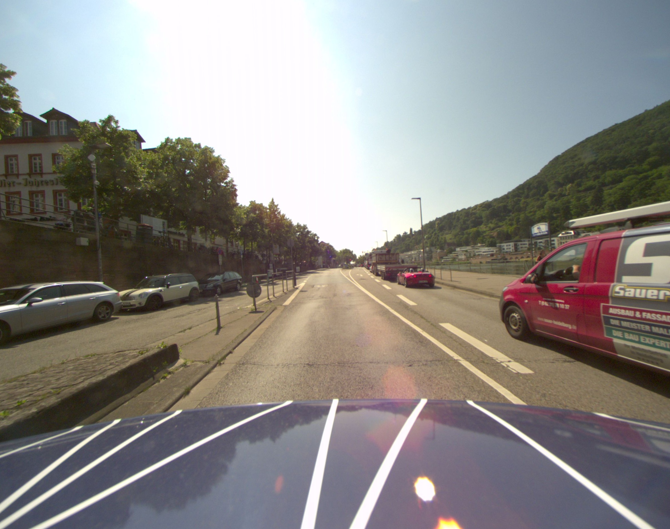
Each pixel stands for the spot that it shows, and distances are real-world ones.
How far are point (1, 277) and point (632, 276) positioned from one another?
15.3 meters

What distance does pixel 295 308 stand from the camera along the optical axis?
10.3m

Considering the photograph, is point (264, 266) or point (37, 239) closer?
point (37, 239)

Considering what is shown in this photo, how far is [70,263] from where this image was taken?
10590 mm

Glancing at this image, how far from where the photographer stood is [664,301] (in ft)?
8.60

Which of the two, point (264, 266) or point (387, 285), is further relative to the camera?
point (264, 266)

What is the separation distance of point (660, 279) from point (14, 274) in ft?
50.7

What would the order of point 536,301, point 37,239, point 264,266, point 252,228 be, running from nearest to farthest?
point 536,301, point 37,239, point 252,228, point 264,266

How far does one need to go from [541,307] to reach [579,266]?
0.83 metres

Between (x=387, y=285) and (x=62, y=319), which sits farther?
(x=387, y=285)

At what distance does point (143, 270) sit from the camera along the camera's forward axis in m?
14.1

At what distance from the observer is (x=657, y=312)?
2641mm

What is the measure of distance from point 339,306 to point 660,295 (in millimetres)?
8476

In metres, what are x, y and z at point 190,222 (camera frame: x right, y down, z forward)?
(-14.15, -4.05, 25.61)

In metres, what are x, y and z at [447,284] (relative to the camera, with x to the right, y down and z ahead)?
(6.98, 1.23, 16.23)

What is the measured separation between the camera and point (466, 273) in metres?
23.3

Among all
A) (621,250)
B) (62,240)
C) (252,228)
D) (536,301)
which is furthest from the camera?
(252,228)

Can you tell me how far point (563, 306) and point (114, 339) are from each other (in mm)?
9955

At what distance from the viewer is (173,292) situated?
12045mm

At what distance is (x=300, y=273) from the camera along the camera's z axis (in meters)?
42.8

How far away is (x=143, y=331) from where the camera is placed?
789cm

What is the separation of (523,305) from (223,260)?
22.0 metres

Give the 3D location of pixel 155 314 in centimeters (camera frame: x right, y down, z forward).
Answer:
(-729, 205, 1060)
